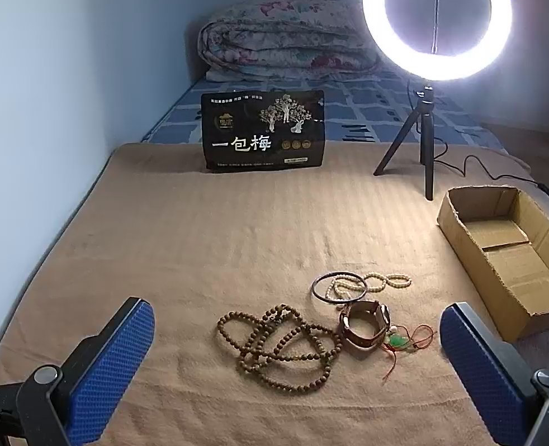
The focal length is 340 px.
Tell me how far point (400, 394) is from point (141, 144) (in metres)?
0.705

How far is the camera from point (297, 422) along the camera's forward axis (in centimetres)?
29.3

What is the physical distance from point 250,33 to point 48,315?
1124mm

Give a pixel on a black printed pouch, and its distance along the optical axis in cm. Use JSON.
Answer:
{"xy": [264, 129], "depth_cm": 62.9}

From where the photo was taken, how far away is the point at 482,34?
1.411 ft

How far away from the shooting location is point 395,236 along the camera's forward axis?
50.2 centimetres

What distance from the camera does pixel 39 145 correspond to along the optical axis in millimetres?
459

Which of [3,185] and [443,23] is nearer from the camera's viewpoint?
[3,185]

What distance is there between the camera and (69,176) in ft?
1.816

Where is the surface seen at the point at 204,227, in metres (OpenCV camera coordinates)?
(-0.108, 0.008, 0.530)

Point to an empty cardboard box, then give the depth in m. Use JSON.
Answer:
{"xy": [520, 262], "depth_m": 0.429}

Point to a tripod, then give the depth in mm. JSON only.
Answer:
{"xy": [435, 8], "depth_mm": 433}

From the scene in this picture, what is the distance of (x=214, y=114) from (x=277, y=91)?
0.123 meters

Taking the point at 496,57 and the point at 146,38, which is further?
the point at 146,38

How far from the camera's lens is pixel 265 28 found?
43.82 inches

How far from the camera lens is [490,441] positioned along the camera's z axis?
0.801 feet

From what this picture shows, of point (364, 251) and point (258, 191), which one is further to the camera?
point (258, 191)

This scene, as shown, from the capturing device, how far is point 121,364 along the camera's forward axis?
9.0 cm

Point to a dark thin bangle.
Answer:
(341,286)

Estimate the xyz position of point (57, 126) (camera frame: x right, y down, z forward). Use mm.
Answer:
(-384, -163, 502)

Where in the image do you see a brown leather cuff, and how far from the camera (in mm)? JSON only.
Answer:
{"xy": [365, 324], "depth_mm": 381}

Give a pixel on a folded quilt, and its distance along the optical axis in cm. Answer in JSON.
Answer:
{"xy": [287, 38], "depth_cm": 114.2}

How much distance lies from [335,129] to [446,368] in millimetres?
669
